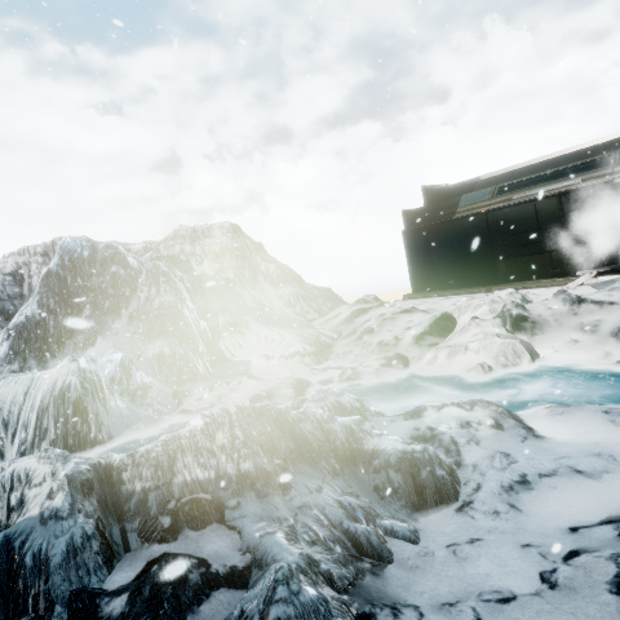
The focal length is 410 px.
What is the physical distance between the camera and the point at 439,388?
872cm

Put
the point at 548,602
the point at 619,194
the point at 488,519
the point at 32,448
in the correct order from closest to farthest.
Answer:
the point at 548,602 < the point at 488,519 < the point at 32,448 < the point at 619,194

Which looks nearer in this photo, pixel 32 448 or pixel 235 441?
pixel 235 441

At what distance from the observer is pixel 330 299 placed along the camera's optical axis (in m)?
17.9

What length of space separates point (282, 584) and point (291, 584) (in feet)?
0.20

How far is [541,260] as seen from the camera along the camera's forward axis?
1420 cm

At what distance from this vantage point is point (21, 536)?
2901 millimetres

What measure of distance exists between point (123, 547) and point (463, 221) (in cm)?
1544

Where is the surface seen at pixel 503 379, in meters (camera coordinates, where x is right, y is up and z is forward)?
(3.59, -1.25, 8.33)

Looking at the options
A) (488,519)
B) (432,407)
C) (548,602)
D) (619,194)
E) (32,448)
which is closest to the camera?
(548,602)

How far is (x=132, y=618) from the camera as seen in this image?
8.29ft

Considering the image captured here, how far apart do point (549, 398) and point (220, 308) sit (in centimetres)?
982

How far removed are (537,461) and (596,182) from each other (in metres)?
11.5

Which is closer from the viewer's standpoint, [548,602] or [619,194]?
[548,602]

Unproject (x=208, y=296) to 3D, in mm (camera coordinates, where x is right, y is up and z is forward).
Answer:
(-3916, 560, 15465)

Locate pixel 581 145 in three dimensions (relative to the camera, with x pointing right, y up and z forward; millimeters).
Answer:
(9747, 6030, 15402)

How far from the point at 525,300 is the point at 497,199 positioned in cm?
553

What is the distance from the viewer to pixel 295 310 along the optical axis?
16.3 metres

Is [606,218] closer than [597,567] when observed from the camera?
No

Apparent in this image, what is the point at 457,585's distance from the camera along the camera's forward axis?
3.03m

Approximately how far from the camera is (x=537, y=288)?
44.8 feet

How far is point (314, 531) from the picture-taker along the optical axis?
10.9 feet

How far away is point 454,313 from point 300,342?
4283mm
